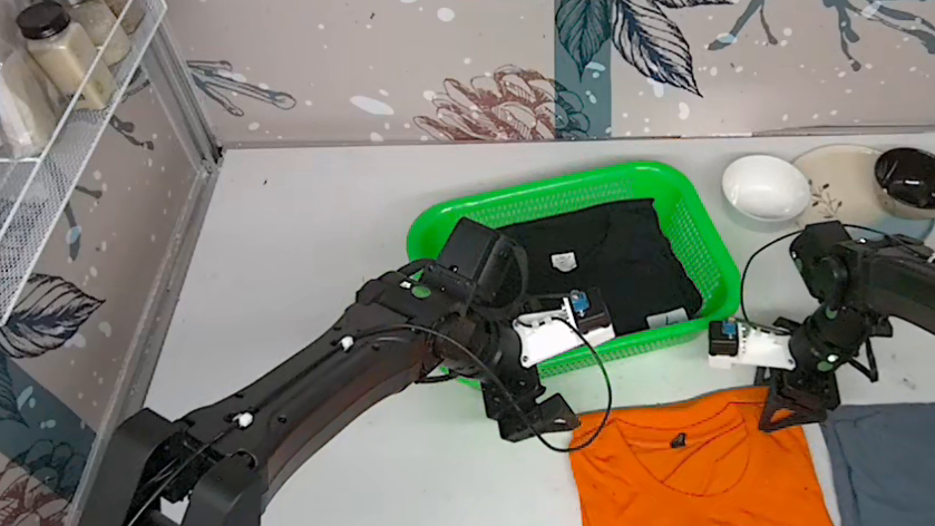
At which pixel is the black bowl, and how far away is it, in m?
(912, 183), 1.130 m
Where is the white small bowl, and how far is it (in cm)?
(766, 187), 113.0 cm
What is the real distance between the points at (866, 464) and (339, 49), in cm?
87.5
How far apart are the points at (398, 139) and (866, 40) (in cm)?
72.0
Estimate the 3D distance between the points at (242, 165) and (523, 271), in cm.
68.9
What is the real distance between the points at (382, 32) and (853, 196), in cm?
70.8
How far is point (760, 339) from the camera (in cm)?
86.8
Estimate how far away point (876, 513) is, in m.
0.864
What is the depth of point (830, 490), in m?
0.886
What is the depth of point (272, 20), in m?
1.115
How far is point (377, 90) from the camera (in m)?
1.217
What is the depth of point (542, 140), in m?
1.277
